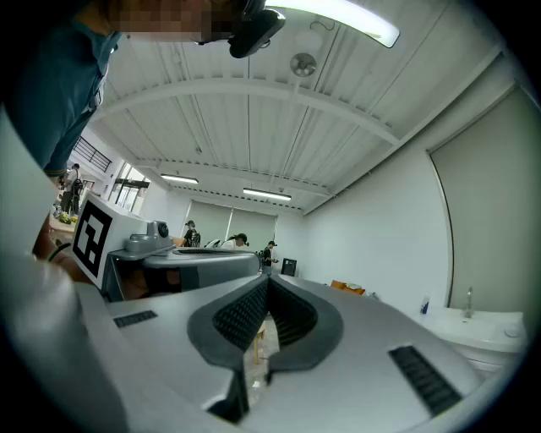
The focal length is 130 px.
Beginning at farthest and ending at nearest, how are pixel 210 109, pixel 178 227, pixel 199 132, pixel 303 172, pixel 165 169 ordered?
pixel 178 227
pixel 165 169
pixel 303 172
pixel 199 132
pixel 210 109

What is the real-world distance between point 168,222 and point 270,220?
3.532 meters

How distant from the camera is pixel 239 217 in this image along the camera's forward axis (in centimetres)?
412.2

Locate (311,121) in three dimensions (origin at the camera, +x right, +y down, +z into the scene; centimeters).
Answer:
(45.8, -104.8, 122.8)

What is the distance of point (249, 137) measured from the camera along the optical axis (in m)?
1.608

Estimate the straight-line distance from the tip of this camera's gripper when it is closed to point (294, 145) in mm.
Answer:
1870

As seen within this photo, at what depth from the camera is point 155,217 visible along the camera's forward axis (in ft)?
10.853

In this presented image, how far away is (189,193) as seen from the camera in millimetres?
3946

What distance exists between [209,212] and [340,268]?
4.017 meters

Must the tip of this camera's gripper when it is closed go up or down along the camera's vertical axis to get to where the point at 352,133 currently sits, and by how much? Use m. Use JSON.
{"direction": "up", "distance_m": 1.019}

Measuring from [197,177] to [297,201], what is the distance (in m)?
2.801

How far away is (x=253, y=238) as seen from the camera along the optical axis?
4012 mm

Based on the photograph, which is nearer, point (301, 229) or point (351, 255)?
point (351, 255)

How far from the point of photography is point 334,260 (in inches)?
86.44

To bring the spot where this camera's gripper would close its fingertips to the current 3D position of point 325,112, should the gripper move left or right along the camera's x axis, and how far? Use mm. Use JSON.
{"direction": "right", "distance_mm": 588}

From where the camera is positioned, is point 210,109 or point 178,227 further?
point 178,227

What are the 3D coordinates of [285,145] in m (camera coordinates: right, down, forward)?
(0.201, -0.962, 1.679)

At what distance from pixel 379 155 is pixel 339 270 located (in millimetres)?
1898

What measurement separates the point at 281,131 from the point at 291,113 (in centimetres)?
39.7

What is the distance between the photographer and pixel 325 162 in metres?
1.858

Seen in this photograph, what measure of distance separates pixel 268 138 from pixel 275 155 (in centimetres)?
34.9

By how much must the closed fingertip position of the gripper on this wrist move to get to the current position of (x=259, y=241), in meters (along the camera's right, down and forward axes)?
(-0.350, 0.833, 3.894)

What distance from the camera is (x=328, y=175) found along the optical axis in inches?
85.15

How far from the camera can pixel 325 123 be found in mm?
1216

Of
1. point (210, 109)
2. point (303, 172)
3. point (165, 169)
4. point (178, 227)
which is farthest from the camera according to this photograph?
point (178, 227)

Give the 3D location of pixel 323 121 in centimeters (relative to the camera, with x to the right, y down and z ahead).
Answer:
(58.7, -104.0, 119.4)
